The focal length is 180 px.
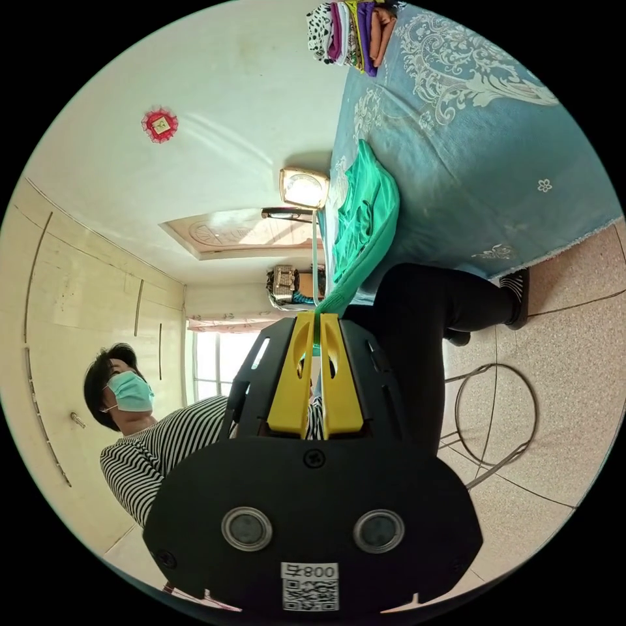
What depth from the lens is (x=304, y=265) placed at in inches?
108.06

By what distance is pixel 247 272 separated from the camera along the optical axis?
2.916 metres

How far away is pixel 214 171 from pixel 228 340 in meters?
3.095

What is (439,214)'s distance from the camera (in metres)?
0.213

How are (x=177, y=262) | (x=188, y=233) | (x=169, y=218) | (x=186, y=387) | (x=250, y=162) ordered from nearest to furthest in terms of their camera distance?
(x=250, y=162), (x=169, y=218), (x=188, y=233), (x=177, y=262), (x=186, y=387)

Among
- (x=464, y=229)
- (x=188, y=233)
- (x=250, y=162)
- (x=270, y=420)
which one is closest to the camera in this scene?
(x=270, y=420)

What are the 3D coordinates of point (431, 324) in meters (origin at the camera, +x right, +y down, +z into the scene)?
(0.223, 0.011, 0.299)

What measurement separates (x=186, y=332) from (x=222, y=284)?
4.172ft

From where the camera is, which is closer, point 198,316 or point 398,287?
point 398,287

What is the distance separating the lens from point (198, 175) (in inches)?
37.81

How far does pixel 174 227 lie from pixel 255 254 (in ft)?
3.794

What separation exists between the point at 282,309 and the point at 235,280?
120.3 centimetres

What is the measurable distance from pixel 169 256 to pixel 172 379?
231.7 cm

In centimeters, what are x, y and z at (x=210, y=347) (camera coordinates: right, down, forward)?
(-211.6, 61.2, 347.2)

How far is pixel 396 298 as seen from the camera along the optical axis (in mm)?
325

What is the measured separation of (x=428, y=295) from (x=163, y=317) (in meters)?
3.792

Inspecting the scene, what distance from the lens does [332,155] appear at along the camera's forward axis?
89.9 cm

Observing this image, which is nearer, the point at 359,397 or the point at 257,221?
the point at 359,397

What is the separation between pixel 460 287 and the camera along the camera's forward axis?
1.055ft

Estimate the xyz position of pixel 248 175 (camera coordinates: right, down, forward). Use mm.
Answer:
(-477, -1069, 1073)

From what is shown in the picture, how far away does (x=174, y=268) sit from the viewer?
2.542 m

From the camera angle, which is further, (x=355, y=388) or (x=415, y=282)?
(x=415, y=282)

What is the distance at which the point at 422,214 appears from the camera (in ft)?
0.793
